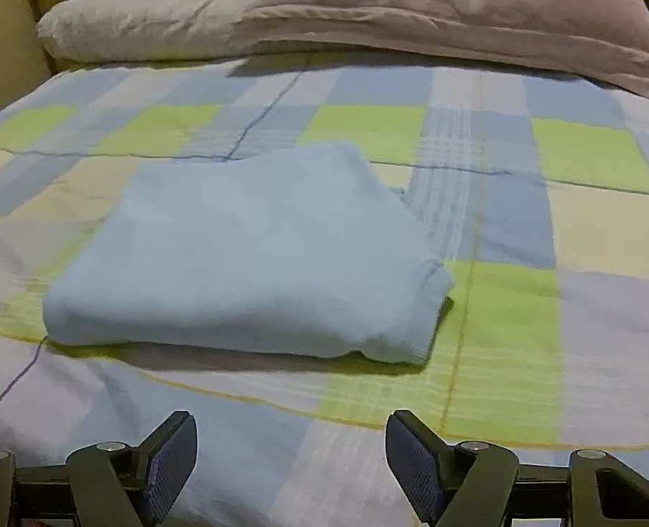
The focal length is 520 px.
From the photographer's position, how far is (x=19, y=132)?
0.76 m

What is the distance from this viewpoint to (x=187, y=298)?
334mm

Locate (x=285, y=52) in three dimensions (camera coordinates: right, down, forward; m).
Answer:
(-0.065, -0.387, 0.912)

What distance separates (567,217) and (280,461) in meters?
0.34

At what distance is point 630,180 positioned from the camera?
51.1cm

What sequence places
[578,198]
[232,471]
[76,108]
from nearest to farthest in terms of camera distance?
[232,471]
[578,198]
[76,108]

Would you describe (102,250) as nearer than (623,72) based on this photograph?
Yes

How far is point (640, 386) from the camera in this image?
280mm

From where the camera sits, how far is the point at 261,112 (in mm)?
719

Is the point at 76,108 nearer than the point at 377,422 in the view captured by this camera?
No

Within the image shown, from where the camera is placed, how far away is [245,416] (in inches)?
11.87

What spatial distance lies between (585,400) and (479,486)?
0.809ft

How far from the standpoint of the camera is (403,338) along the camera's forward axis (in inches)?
12.51

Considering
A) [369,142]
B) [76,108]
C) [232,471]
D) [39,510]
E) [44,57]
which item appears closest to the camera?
[39,510]

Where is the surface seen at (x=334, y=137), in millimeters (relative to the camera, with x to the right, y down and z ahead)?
(14, -154, 633)

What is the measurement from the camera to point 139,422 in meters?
0.30

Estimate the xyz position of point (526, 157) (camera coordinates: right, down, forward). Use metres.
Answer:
(0.231, -0.121, 0.562)

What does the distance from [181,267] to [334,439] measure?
0.525 ft

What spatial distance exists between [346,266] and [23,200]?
441 millimetres

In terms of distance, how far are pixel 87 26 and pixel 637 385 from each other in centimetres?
111.7

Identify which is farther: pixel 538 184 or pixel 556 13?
pixel 556 13

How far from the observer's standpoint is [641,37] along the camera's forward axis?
674 mm

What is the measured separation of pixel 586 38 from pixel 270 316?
70.1 cm
